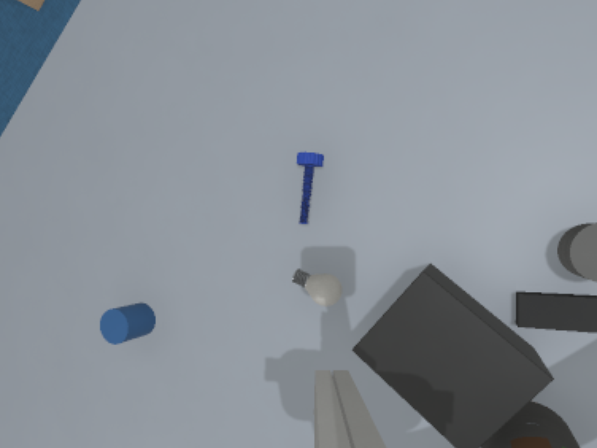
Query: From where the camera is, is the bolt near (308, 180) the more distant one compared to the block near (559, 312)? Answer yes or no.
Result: yes
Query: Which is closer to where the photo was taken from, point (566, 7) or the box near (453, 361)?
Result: the box near (453, 361)
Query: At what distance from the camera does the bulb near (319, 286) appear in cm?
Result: 39.0 centimetres
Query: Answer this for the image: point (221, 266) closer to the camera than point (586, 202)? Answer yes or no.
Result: no
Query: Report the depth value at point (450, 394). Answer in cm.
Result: 30.0 centimetres
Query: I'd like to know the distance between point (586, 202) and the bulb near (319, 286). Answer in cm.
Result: 21.5 centimetres
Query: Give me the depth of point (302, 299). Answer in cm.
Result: 42.4 centimetres
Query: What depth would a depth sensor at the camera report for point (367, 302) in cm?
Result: 40.4 centimetres
